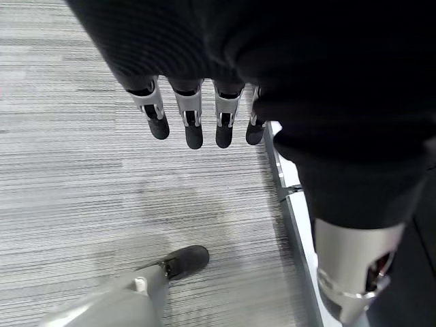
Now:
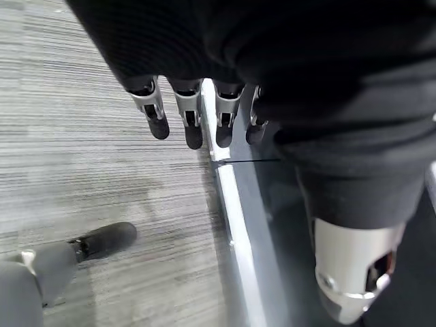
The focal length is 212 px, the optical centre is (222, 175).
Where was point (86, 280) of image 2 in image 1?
[167, 300]
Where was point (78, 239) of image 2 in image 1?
[163, 261]
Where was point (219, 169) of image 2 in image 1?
[290, 196]
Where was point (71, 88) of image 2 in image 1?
hidden
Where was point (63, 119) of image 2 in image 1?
[148, 152]
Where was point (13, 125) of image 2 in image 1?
[111, 159]
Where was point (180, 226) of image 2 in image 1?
[248, 252]
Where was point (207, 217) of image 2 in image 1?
[274, 244]
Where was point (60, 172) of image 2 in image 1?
[146, 199]
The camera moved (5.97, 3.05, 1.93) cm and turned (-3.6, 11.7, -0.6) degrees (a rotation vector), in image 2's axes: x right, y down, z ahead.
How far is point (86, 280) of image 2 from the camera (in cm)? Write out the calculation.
Same point in image 1: (167, 300)
Lens distortion: small
Without the rotation = (167, 300) rotated by (3.6, -11.7, 0.6) degrees = (119, 291)
Disparity in x = 119 - 86 = 33 px
Pixels from centre = 119 - 222 = -103 px
Depth = (focal length * move right - pixels from centre * move ahead) / disparity = (212 * 5.97 - (-103) * 1.93) / 33 = (1265.64 - (-198.79)) / 33 = 1464.43 / 33 = 44.4 cm
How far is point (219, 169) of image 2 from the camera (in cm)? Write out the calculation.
Same point in image 1: (290, 196)
Lens distortion: small
Without the rotation = (290, 196) rotated by (3.6, -11.7, 0.6) degrees = (244, 182)
Disparity in x = 244 - 219 = 25 px
Pixels from centre = 244 - 222 = 22 px
Depth = (focal length * move right - pixels from centre * move ahead) / disparity = (212 * 5.97 - 22 * 1.93) / 25 = (1265.64 - 42.46) / 25 = 1223.18 / 25 = 48.9 cm
